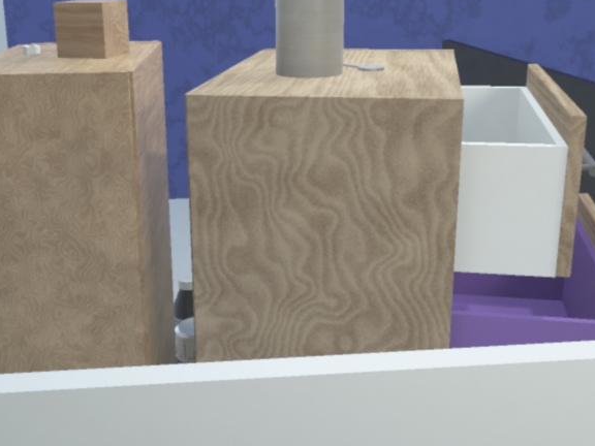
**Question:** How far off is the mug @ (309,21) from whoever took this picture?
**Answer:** 81.3 cm.

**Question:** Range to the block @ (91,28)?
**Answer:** 83.2 cm.

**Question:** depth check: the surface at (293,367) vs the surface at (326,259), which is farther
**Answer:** The surface at (326,259).

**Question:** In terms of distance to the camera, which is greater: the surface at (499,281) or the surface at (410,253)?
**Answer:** The surface at (499,281).

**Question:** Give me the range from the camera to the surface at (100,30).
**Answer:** 83.0 cm.

